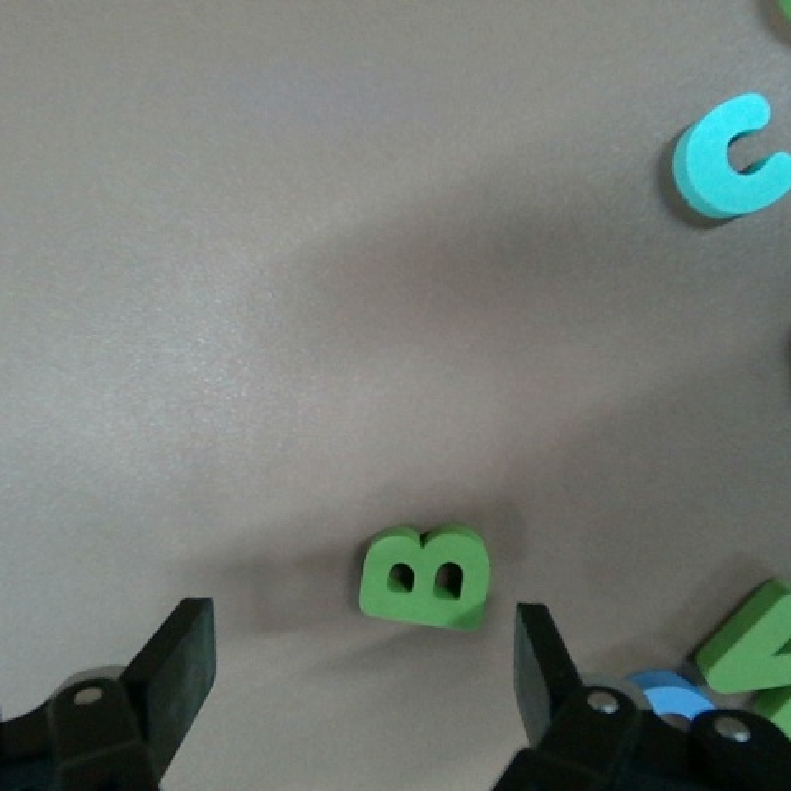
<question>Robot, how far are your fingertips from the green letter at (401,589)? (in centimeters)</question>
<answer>1.8</answer>
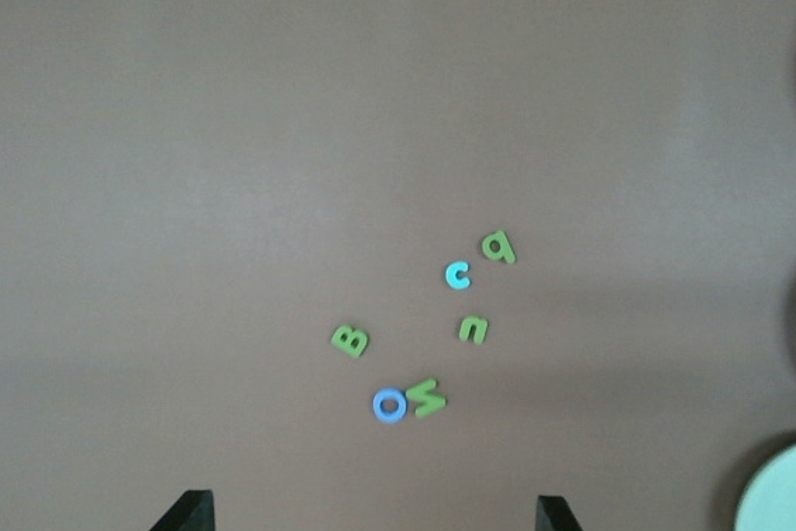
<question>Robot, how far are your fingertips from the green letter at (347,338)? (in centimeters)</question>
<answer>37.3</answer>
